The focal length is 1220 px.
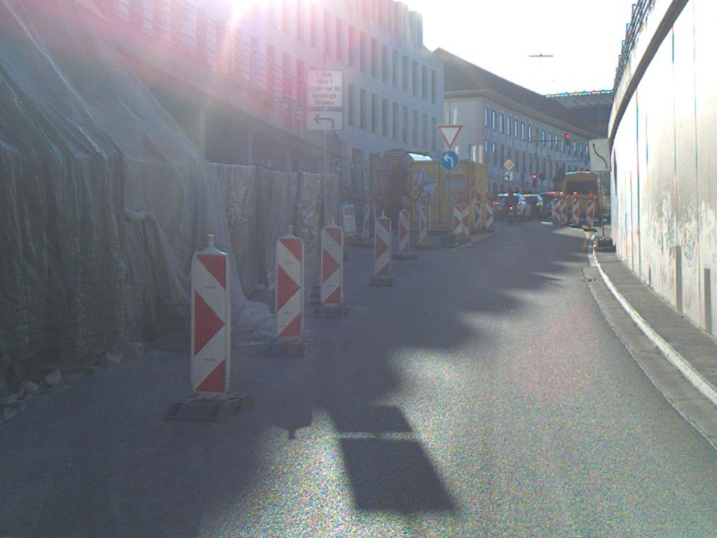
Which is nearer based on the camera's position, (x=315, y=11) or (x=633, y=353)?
(x=633, y=353)

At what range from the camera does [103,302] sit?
12.1m

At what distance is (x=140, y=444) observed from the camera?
839 cm

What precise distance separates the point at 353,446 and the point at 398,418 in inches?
41.5

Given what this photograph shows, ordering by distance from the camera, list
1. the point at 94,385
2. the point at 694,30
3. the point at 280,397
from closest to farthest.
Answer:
the point at 280,397, the point at 94,385, the point at 694,30

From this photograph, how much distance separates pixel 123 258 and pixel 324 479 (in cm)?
589

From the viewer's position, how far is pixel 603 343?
541 inches

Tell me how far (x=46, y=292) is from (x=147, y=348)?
9.32ft

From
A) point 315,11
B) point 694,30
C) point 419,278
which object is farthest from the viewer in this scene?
point 315,11

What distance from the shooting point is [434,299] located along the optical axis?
1923cm

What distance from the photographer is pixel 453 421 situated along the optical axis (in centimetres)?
905

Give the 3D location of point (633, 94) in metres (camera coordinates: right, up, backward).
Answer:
(5.48, 3.32, -23.83)

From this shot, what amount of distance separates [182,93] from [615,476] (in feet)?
58.4

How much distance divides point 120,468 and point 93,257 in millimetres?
4640

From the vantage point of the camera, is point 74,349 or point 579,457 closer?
point 579,457

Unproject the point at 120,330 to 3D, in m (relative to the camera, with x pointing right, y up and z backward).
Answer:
(-2.31, -0.57, -12.30)

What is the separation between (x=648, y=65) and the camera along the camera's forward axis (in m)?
20.1

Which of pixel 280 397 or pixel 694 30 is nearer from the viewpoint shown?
pixel 280 397

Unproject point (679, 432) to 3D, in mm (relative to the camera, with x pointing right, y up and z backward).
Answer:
(2273, -1111, -8499)

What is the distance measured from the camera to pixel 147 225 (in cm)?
1402

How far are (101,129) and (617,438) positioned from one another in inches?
272

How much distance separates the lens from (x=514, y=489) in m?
6.97

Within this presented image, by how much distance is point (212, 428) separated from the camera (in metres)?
8.87
